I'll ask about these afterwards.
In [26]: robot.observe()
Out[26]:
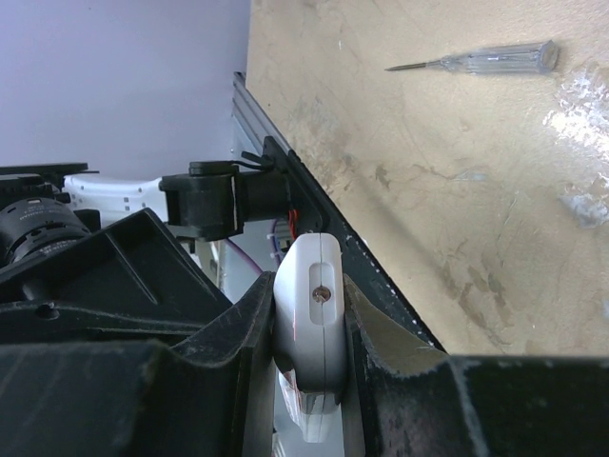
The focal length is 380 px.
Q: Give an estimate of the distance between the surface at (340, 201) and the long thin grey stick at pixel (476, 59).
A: 7.7 inches
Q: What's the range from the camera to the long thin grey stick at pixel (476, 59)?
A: 8.4 inches
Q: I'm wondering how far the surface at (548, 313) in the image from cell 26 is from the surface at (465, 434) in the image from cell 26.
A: 7.9 inches
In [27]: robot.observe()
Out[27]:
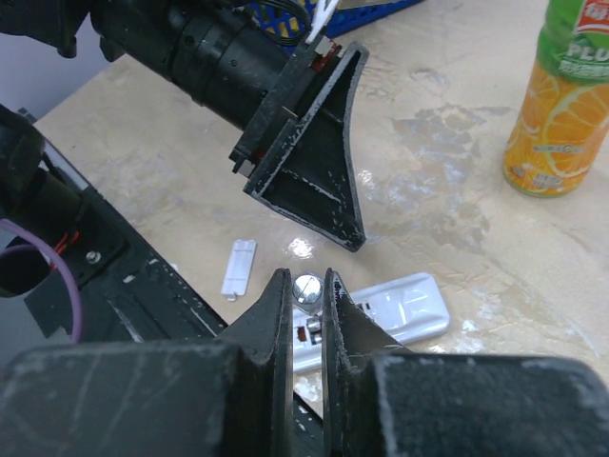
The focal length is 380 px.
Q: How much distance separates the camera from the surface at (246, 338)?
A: 3.2 inches
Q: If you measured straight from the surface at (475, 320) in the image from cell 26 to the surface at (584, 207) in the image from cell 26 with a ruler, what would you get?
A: 3.9 inches
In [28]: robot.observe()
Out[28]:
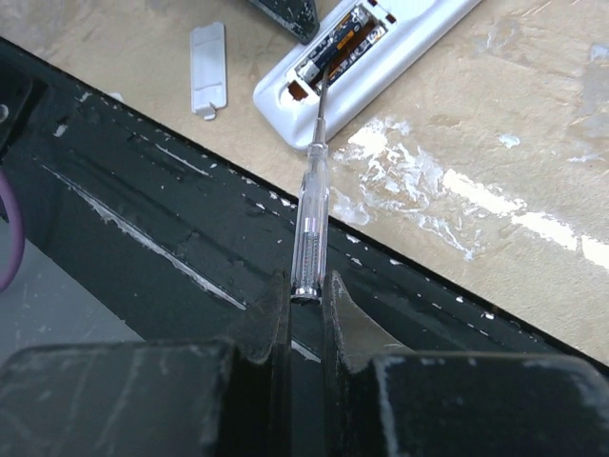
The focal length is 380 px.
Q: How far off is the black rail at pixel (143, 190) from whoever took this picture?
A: 9.0 inches
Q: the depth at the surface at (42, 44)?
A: 10.9 inches
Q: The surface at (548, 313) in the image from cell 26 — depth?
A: 7.7 inches
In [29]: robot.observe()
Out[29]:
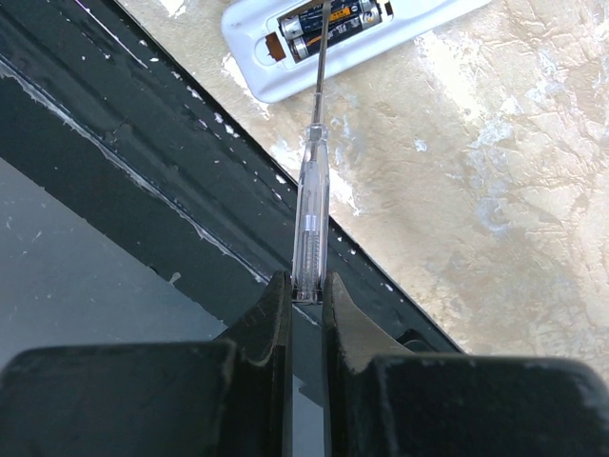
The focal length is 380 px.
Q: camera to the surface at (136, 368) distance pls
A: 1.3 inches
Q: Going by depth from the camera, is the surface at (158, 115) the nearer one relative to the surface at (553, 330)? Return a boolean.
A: True
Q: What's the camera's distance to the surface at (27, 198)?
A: 8.9 inches
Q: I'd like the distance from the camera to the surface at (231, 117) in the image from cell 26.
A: 27.3 inches
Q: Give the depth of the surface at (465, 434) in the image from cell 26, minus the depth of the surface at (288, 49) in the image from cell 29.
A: -5.8 inches
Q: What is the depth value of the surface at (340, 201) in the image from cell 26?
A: 15.2 inches
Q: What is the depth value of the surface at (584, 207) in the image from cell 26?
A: 6.8 inches
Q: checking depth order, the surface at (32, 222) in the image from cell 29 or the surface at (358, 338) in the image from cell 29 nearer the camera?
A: The surface at (358, 338) in the image from cell 29
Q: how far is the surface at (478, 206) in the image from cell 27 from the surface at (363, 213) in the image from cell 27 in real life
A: 3.9 inches
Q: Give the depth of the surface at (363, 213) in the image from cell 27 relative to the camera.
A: 13.8 inches
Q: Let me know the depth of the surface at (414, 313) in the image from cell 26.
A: 11.7 inches
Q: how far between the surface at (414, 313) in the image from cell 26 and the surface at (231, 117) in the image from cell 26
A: 21.1 inches
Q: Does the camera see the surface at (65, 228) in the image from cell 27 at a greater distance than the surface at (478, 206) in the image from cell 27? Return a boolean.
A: True
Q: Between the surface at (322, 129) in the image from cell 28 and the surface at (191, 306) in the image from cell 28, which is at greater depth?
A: The surface at (191, 306) in the image from cell 28
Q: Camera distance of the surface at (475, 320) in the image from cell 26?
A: 9.5 inches
